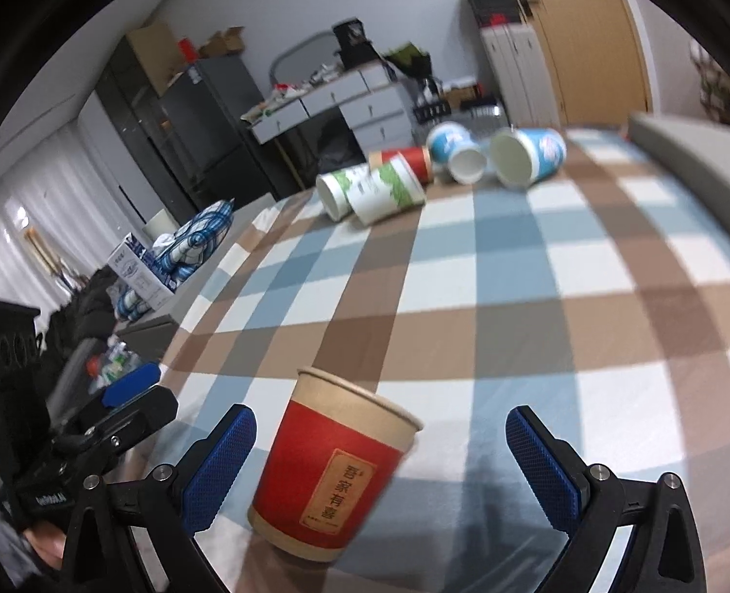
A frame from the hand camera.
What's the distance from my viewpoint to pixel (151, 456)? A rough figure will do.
9 inches
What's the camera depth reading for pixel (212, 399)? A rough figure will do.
10 inches
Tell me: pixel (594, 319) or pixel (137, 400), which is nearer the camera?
pixel (137, 400)
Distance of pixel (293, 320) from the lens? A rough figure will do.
12 inches
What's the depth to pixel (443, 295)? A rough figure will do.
9 inches
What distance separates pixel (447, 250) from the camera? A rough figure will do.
11 inches
